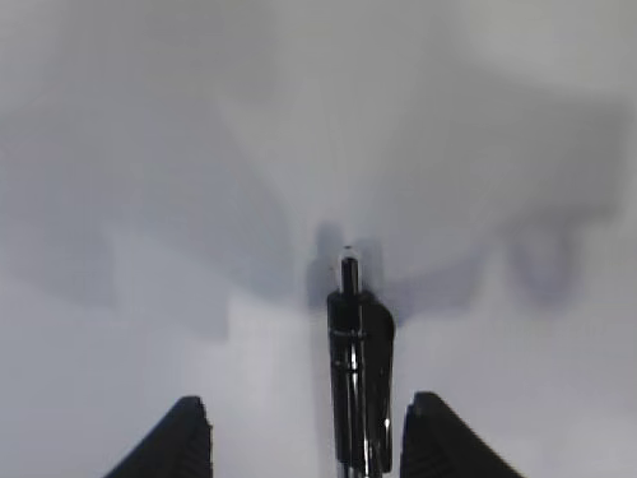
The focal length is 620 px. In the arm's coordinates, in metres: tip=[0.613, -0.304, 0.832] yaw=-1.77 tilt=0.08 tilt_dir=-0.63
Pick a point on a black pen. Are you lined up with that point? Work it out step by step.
Black pen: pixel (359, 421)
Where the gripper would land: (295, 333)
Error right in the image ≈ 0.015 m
Error up in the image ≈ -0.019 m
Image right, in the arm's axes = (cos(yaw), sin(yaw)) = (cos(-1.77), sin(-1.77)) = (-0.198, -0.980)
Image up, in the arm's axes = (-sin(yaw), cos(yaw)) = (0.980, -0.198)
Move = error right * image right + error up * image up = 0.015 * (-0.198, -0.980) + (-0.019) * (0.980, -0.198) = (-0.022, -0.011) m
Target = tip + move = (0.613, -0.304) + (-0.022, -0.011) = (0.591, -0.315) m
Length of the move = sqrt((-0.022)^2 + (-0.011)^2) = 0.025 m
Lined up (within 0.02 m)? 0.025 >= 0.02, so no
